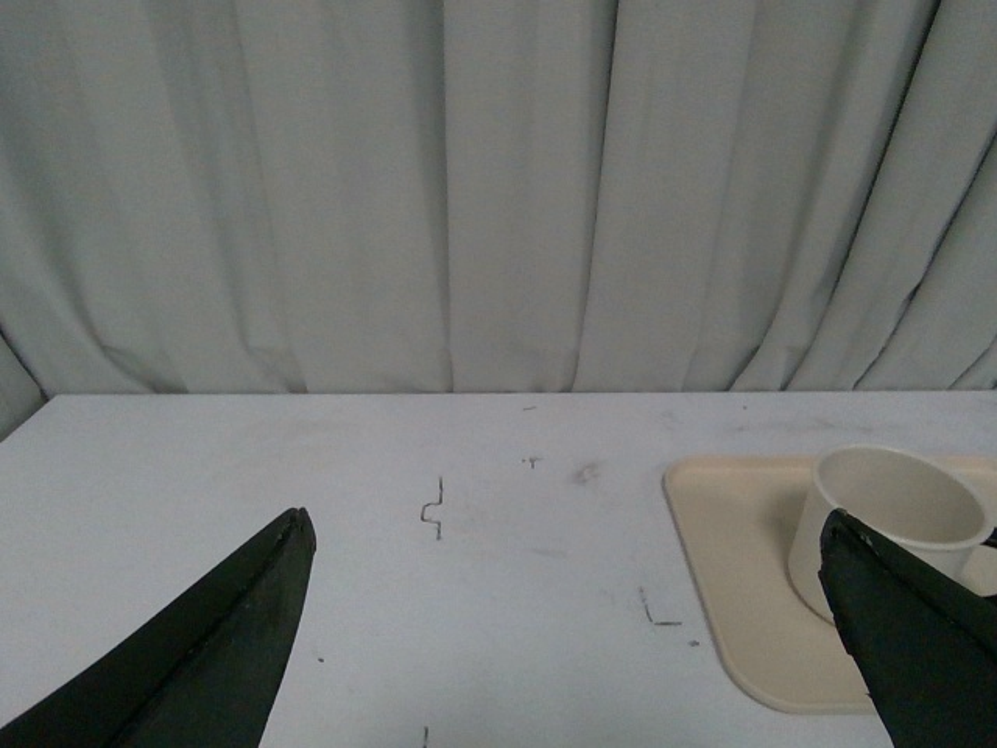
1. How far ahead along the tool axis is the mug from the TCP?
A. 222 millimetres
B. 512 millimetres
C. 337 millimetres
A
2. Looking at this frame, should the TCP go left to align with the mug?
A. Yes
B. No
B
